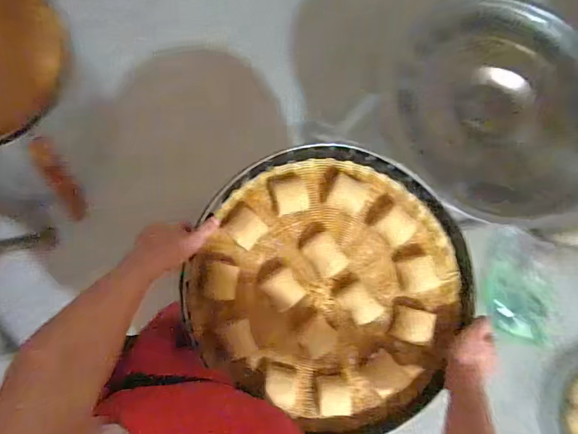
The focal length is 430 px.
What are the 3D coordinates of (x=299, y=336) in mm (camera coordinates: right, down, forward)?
(15, 193, 695)

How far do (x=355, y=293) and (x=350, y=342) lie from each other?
0.079 meters

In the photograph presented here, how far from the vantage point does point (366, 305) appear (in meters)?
0.714

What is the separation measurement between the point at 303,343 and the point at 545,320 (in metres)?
1.124

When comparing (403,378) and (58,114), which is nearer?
(403,378)

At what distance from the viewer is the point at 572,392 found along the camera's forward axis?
1.448 metres

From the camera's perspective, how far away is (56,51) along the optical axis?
0.982 metres

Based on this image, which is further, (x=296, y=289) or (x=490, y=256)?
(x=490, y=256)

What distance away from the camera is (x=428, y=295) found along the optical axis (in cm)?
72.7

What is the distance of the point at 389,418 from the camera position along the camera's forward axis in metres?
0.691

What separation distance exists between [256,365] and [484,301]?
1155 mm

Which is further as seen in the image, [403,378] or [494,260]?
[494,260]

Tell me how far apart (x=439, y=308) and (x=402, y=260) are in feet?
0.306

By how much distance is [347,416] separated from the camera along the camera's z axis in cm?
68.3

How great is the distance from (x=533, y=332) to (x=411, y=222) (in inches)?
39.79

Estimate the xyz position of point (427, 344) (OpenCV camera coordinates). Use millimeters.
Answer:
(209, 197, 694)

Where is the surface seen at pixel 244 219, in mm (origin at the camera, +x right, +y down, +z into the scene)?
(-73, 4, 681)

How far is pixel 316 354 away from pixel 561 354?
44.09 inches

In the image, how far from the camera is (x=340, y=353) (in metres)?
0.699

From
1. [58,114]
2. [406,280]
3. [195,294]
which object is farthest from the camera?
[58,114]

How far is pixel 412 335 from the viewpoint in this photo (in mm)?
699

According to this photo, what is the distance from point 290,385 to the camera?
0.680 meters

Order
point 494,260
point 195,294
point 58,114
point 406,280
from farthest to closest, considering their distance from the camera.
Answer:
point 494,260 > point 58,114 > point 406,280 > point 195,294
